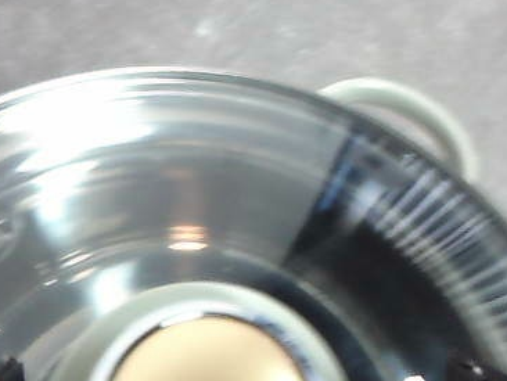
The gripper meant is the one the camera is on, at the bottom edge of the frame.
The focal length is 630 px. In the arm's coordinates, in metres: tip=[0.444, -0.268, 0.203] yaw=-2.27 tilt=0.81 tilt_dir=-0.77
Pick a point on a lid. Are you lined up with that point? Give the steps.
Lid: at (198, 236)
Where the gripper would land if it went straight down: (235, 375)
Error right in the image ≈ -0.008 m
Error up in the image ≈ 0.084 m
Image right, in the arm's axes = (cos(yaw), sin(yaw)) = (cos(-2.27), sin(-2.27)) = (-0.644, -0.765)
Image up, in the arm's axes = (-sin(yaw), cos(yaw)) = (0.765, -0.644)
Move = error right · image right + error up · image up = -0.008 · (-0.644, -0.765) + 0.084 · (0.765, -0.644) = (0.069, -0.048) m
Target = tip + move = (0.444, -0.268) + (0.069, -0.048) = (0.513, -0.316) m
Length of the move = √(0.069² + (-0.048)²) = 0.084 m
Lined up (within 0.02 m)? 0.084 ≥ 0.02, so no
